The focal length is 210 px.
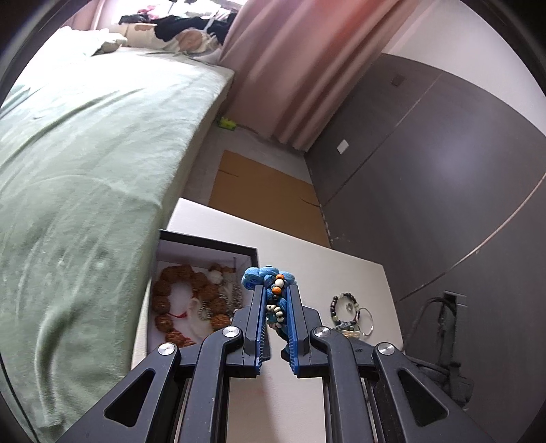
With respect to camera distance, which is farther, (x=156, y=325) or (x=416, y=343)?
(x=416, y=343)

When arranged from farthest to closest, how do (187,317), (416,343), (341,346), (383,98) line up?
(383,98), (416,343), (187,317), (341,346)

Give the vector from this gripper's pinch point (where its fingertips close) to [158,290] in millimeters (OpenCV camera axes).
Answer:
(-108, 16, 40)

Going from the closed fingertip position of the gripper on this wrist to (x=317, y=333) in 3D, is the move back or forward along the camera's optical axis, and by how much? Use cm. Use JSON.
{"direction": "back", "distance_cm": 5.3}

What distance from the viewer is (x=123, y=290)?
0.169m

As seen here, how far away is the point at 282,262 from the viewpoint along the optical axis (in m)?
0.300

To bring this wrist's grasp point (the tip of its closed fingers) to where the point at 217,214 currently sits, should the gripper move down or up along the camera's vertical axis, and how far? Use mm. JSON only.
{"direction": "up", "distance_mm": 67}

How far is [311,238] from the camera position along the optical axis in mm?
1067

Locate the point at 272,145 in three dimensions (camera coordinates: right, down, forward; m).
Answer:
(-0.015, -0.700, 1.508)

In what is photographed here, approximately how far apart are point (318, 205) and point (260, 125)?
28.40 inches

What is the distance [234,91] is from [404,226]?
1313 millimetres

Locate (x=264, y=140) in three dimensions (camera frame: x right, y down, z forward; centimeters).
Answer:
(-8.0, -74.0, 149.5)

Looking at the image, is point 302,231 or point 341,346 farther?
point 302,231

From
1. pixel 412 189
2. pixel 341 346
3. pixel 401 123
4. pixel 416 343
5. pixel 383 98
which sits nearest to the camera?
pixel 341 346

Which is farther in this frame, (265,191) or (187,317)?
(265,191)

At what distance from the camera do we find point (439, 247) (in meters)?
0.561

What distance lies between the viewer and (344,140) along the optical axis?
47.19 inches

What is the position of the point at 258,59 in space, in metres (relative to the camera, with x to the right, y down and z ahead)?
(-0.108, -1.152, 0.996)

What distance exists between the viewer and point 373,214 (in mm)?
885

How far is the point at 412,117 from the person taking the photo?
72.6cm

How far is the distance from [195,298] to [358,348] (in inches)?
6.77

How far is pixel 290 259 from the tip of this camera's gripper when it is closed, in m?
0.182

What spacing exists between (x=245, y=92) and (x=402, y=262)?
53.66 inches

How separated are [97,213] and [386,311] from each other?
0.492m

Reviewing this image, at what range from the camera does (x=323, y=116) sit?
131.3cm

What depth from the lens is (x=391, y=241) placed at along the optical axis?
76.0 cm

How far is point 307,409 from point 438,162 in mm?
889
